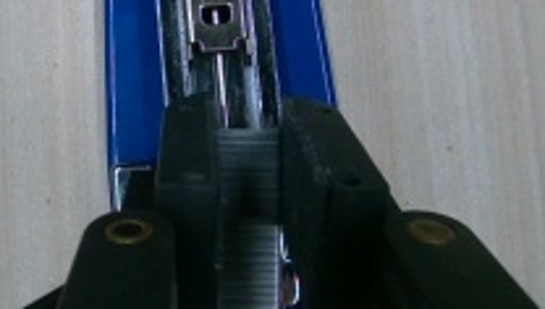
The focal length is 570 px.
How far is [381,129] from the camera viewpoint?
0.151 m

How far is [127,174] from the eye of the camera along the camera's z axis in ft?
0.376

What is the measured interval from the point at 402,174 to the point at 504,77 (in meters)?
0.037

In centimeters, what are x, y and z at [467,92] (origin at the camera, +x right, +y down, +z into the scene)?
(5.0, -1.6, 15.4)

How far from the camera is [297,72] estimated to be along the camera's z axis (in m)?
0.140

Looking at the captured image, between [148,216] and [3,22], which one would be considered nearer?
[148,216]

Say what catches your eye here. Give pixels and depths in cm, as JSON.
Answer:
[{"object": "metal tray", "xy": [216, 30], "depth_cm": 12.0}]

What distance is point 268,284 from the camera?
0.315 feet

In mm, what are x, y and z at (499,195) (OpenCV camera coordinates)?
(57, 10, 155)

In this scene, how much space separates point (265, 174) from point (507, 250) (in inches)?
3.46

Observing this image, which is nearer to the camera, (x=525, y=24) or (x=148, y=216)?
(x=148, y=216)

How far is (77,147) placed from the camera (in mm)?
142

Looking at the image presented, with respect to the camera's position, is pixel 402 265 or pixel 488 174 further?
pixel 488 174

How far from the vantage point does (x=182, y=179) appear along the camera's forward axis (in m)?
0.073

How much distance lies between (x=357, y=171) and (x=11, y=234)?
0.102 metres

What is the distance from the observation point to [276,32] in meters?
0.138

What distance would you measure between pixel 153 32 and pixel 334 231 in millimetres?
75

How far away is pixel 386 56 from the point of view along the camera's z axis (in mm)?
151
